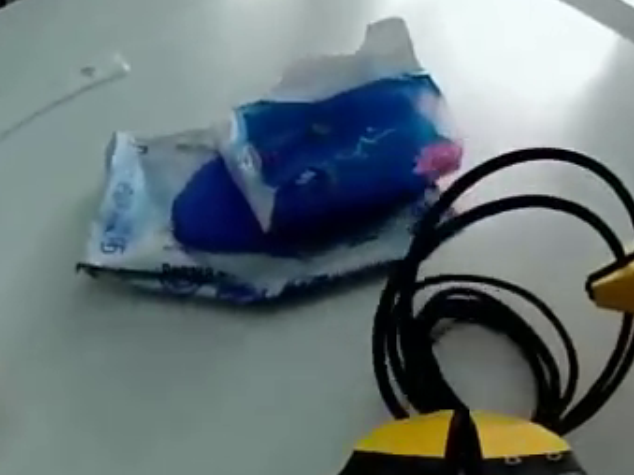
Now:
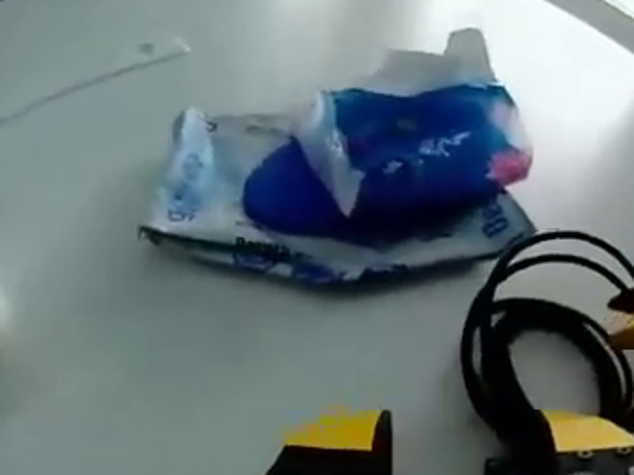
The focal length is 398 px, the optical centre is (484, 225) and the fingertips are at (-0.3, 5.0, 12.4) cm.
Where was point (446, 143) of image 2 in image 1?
[365, 143]
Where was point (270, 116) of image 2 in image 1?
[200, 132]
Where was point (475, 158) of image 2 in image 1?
[401, 154]
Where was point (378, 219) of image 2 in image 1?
[299, 231]
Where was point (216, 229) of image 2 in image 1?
[145, 257]
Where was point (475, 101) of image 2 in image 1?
[401, 94]
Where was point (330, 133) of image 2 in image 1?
[241, 150]
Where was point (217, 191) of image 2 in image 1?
[149, 216]
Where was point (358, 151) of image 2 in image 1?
[271, 165]
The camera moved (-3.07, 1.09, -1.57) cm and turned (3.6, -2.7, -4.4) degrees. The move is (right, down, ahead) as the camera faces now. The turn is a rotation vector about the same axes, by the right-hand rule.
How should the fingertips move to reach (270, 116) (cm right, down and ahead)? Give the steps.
Match in image 1: (200, 132)
Lens distortion: too large to triangulate
Depth: about 25.1 cm
Right of the camera: about -15.6 cm
Down from the camera: about -7.9 cm
From the fingertips = (right, down, depth) - fingertips = (-15.6, -7.9, 25.1) - (-0.3, 5.0, 12.4) = (-15.3, -12.9, 12.7) cm
Between the fingers? no
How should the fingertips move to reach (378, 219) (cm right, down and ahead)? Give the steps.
Match in image 1: (299, 231)
Lens distortion: too large to triangulate
Depth: about 22.5 cm
Right of the camera: about -6.2 cm
Down from the camera: about -0.3 cm
From the fingertips = (right, down, depth) - fingertips = (-6.2, -0.3, 22.5) - (-0.3, 5.0, 12.4) = (-5.9, -5.3, 10.1) cm
Between the fingers? no
